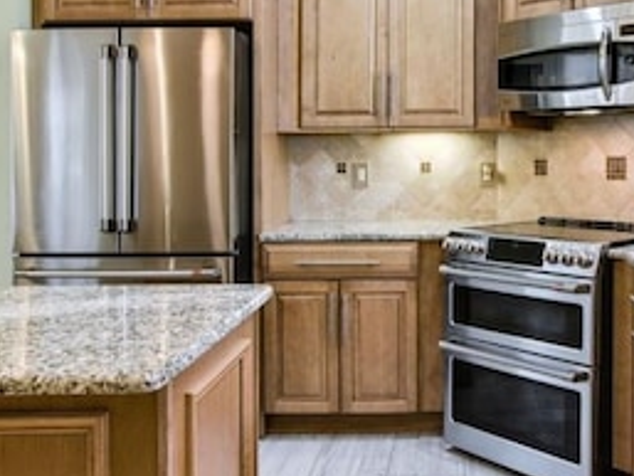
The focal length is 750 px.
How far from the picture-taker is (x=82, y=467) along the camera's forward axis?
141 centimetres

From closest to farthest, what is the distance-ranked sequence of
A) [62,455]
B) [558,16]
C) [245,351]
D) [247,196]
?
[62,455] → [245,351] → [558,16] → [247,196]

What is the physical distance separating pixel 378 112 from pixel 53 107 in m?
1.38

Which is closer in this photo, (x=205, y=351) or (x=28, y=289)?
(x=205, y=351)

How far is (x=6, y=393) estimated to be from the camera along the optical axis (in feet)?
4.18

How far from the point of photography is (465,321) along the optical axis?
3079 mm

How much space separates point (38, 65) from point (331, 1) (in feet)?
4.20

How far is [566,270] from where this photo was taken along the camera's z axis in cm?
263

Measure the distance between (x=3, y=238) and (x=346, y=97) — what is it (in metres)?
1.61

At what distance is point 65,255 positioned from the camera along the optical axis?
3.39 metres

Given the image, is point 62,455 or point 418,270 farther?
point 418,270

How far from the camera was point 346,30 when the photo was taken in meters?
3.51

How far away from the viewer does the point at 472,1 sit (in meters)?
3.35

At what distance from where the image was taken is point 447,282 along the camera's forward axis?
3144 millimetres

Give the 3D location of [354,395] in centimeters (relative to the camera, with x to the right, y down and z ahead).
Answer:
(19, 69, 340)

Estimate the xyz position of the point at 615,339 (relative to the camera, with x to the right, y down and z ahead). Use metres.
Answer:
(1.08, 0.37, 2.57)

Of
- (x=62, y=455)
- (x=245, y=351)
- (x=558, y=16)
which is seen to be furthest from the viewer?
(x=558, y=16)

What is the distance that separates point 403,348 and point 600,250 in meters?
1.10

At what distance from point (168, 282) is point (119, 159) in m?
0.55

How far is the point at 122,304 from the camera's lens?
182 cm

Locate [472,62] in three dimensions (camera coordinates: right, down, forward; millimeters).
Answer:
(732, -821, 3372)

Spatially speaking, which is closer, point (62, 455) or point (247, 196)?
point (62, 455)

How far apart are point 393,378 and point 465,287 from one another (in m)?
0.58
